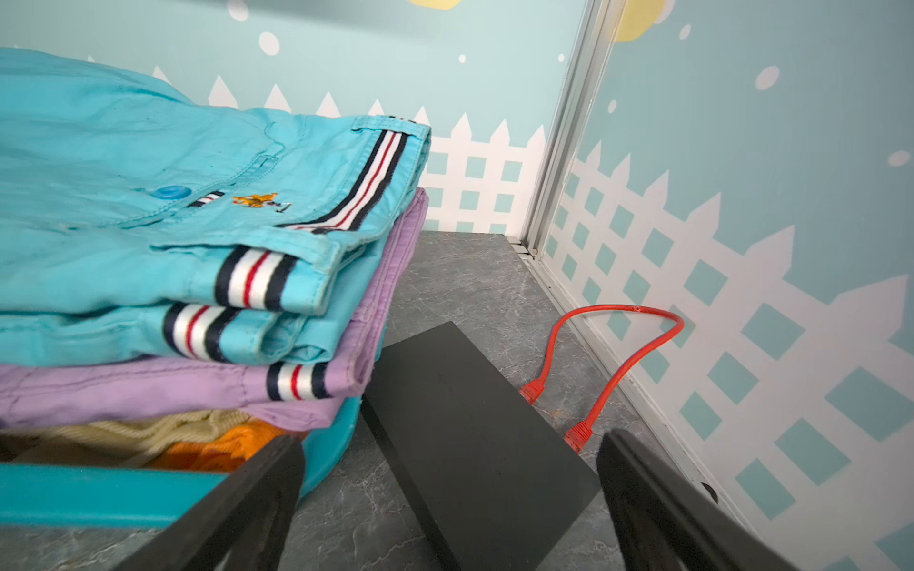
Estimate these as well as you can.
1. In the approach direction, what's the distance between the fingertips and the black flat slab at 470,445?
Approximately 7.8 cm.
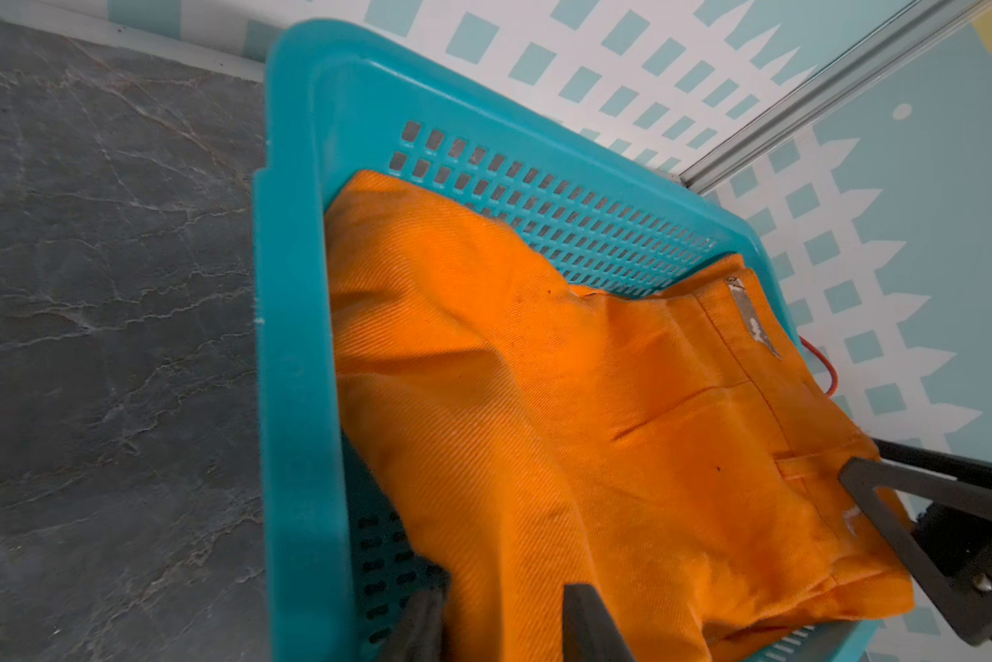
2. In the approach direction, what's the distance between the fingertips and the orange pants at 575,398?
Approximately 16.9 cm.
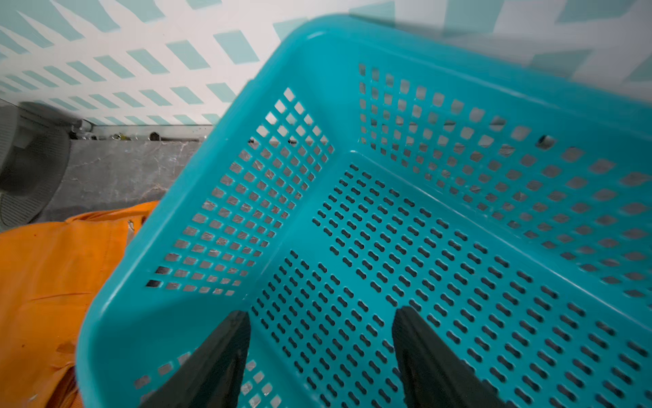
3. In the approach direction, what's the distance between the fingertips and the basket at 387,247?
Approximately 10.1 cm.
